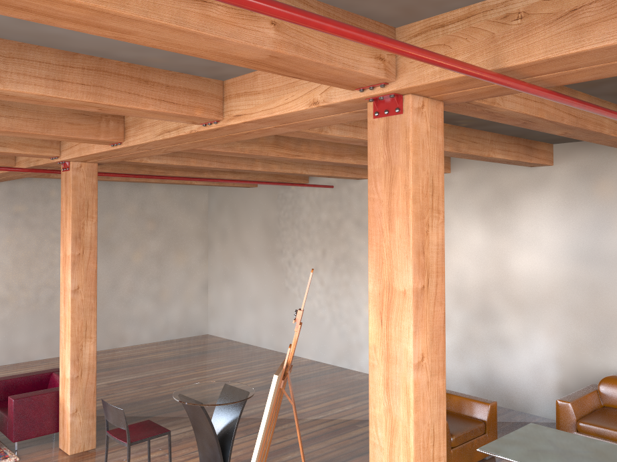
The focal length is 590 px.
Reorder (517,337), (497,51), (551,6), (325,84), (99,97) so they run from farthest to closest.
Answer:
(517,337) → (99,97) → (325,84) → (497,51) → (551,6)

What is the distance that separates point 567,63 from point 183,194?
10.7 metres

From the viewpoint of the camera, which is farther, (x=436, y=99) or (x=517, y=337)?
(x=517, y=337)

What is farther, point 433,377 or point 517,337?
point 517,337

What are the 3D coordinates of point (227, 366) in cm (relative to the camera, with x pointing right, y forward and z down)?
(-137, 1010, 228)

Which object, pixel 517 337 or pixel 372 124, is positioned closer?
pixel 372 124

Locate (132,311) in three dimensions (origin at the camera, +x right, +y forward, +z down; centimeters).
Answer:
(-347, 1172, 159)

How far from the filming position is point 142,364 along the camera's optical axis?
1017 centimetres

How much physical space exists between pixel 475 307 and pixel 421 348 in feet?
17.8

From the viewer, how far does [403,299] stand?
303 centimetres

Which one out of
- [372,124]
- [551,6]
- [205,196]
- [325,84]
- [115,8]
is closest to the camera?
[115,8]

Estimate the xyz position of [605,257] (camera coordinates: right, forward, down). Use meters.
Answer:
(3.43, 6.95, 0.31)

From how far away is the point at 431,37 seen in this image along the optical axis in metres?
2.74

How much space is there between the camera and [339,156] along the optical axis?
6.86 m

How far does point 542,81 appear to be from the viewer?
2.74m

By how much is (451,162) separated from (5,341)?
7939mm

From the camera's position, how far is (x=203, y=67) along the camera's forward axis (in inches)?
142

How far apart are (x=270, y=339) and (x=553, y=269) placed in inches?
224

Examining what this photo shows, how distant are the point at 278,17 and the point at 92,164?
5.20m

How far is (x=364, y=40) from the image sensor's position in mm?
1892

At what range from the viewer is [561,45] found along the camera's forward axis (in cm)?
231

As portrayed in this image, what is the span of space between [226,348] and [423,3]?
9.71 meters

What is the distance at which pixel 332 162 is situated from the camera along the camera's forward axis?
6.88 m
